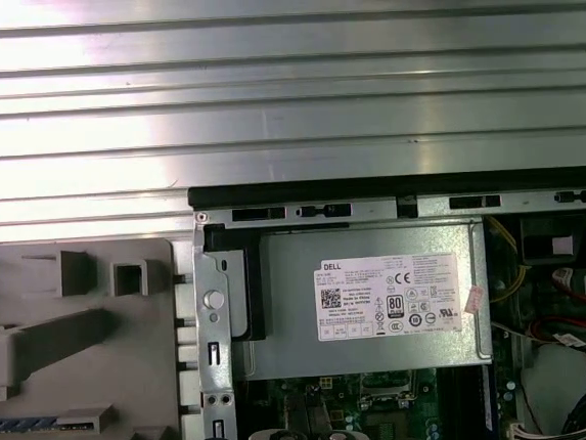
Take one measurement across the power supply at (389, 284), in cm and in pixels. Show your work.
Physical size ≈ 12.8 cm
Edge pixels: (247, 295), (486, 278)
Size in pixels = sqrt((486 - 247)^2 + (295 - 278)^2) = 240 px
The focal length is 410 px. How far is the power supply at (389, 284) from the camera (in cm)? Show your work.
Depth = focal length * physical size / size in pixels = 410 * 12.8 / 240 = 21.9 cm
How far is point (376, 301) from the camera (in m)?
0.215
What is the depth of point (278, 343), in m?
0.213
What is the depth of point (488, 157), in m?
0.380
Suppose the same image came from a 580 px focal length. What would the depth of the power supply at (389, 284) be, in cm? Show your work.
Depth = focal length * physical size / size in pixels = 580 * 12.8 / 240 = 30.9 cm
